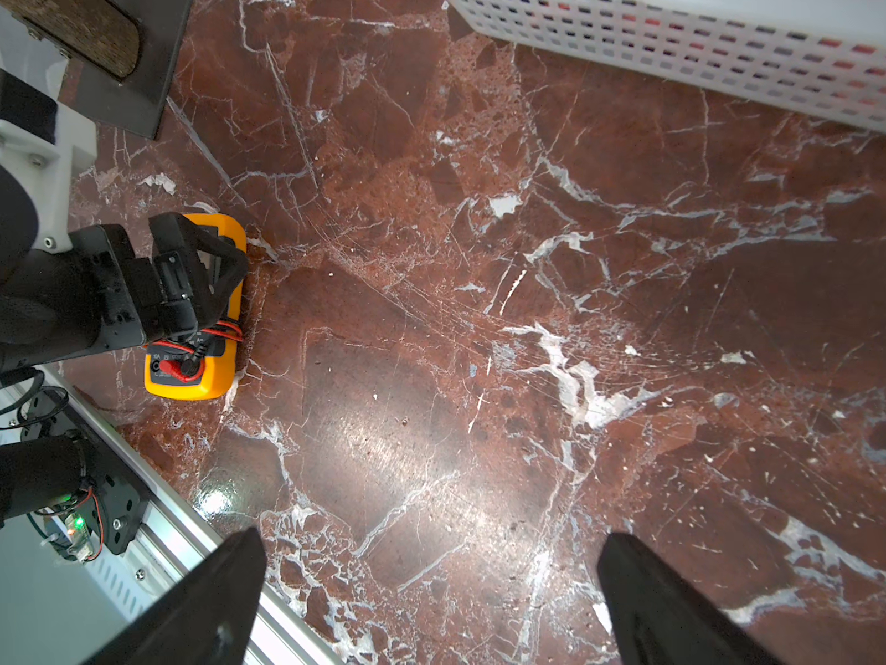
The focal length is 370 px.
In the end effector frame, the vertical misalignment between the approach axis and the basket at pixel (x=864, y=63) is 11.0 centimeters up.
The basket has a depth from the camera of 14.2 centimeters.
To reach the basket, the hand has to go right.
